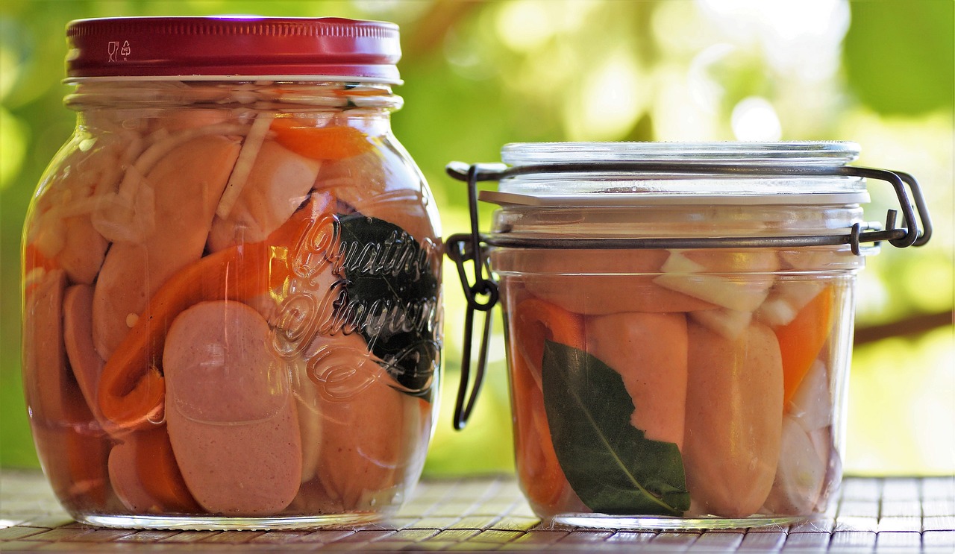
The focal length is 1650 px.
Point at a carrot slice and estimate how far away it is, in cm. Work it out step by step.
Position in the image: (181, 292)
Edge pixels: (99, 407), (317, 197)
Size in pixels = √((317 - 99)² + (407 - 197)²) = 303 px
Physical size ≈ 7.8 cm
Distance = focal length × physical size / size in pixels = 1650 × 7.8 / 303 = 42.5 cm
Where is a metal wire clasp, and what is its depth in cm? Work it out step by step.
Position in the image: (498, 173)
Edge pixels: (456, 265), (919, 189)
Size in pixels = √((919 - 456)² + (265 - 189)²) = 469 px
Physical size ≈ 12.6 cm
Distance = focal length × physical size / size in pixels = 1650 × 12.6 / 469 = 44.3 cm
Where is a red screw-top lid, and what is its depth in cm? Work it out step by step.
Position in the image: (235, 50)
Edge pixels: (69, 44), (398, 50)
Size in pixels = √((398 - 69)² + (50 - 44)²) = 329 px
Physical size ≈ 8.7 cm
Distance = focal length × physical size / size in pixels = 1650 × 8.7 / 329 = 43.6 cm
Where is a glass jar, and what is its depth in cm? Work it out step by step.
Position in the image: (233, 277)
Edge pixels: (229, 526), (237, 17)
Size in pixels = √((237 - 229)² + (526 - 17)²) = 509 px
Physical size ≈ 13.3 cm
Distance = focal length × physical size / size in pixels = 1650 × 13.3 / 509 = 43.1 cm
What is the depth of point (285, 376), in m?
0.423
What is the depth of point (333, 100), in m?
0.450
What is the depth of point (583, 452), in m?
0.433
